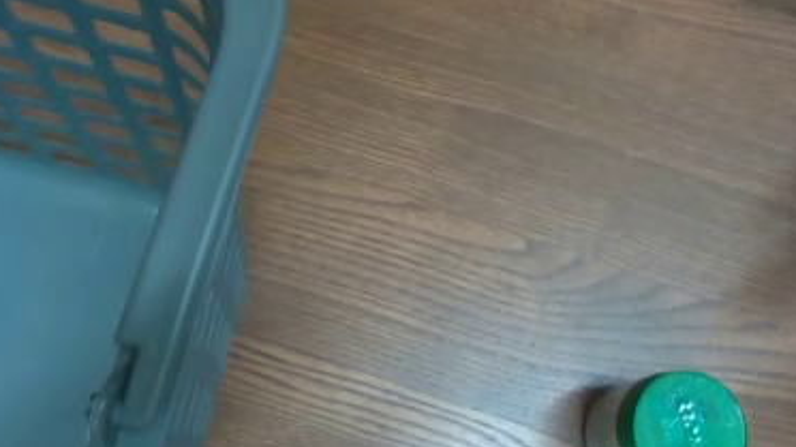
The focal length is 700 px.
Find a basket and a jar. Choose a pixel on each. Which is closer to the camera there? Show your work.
Basket: at (16, 43), depth ~ 29.8 cm
Jar: at (668, 420), depth ~ 37.3 cm
Depths: 29.8 < 37.3
Answer: basket
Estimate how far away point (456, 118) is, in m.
0.50
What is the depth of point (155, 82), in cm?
30.4
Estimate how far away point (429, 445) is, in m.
0.44
